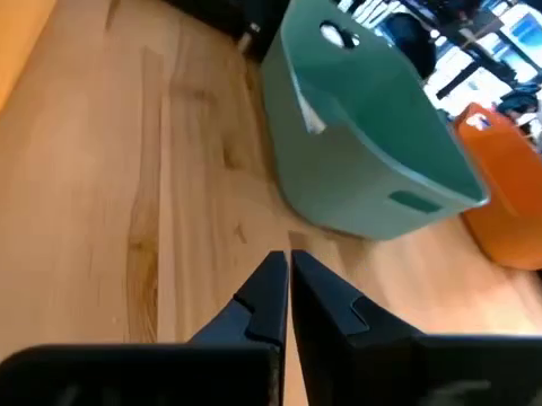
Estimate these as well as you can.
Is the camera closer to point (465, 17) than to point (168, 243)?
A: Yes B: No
B
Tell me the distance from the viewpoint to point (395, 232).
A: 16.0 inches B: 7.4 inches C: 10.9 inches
C
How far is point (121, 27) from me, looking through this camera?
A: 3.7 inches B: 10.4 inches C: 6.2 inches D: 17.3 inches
B
